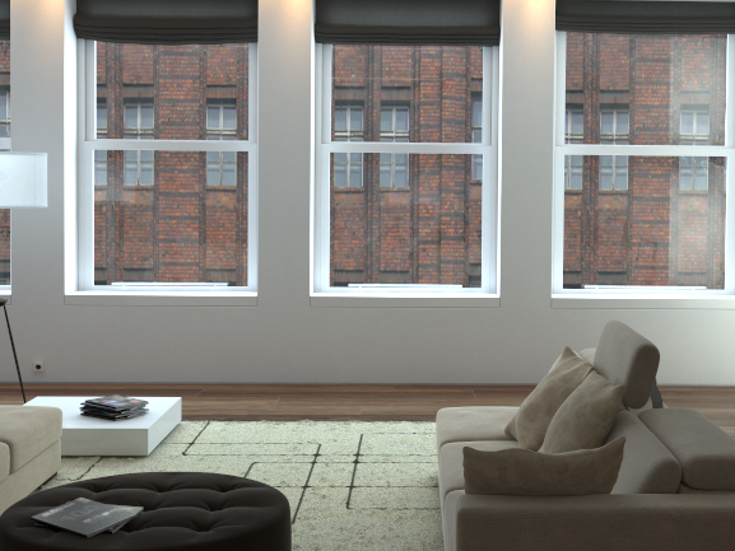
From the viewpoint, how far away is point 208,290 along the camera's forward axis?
355 inches

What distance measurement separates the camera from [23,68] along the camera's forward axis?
859cm

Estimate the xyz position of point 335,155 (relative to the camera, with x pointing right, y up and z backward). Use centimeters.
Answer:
(-25, 94, -889)

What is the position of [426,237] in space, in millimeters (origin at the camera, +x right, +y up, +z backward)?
(465, 303, -8921)

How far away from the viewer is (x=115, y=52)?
893cm

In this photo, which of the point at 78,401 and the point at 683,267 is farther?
the point at 683,267

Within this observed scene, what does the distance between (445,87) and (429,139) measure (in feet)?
1.41

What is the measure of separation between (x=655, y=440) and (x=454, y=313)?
4.80 metres

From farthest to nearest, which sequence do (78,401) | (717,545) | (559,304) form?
1. (559,304)
2. (78,401)
3. (717,545)

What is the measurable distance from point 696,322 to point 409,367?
2230 mm

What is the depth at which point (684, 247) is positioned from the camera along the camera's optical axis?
8.84m

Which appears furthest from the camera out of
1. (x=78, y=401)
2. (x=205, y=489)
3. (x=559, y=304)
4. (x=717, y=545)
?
(x=559, y=304)

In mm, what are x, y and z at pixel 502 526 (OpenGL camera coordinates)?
(408, -755, -3423)

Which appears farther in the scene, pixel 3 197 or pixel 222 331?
pixel 222 331

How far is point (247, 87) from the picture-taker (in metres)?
8.91

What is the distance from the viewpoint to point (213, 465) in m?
6.24

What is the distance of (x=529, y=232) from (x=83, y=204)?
3480mm

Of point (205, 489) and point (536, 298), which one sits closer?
point (205, 489)

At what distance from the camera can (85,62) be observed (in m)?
8.94

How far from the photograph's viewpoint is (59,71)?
8.59m

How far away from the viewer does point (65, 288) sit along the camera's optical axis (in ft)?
28.7

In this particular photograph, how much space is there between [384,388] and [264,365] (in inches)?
36.9

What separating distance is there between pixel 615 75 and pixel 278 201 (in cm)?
284
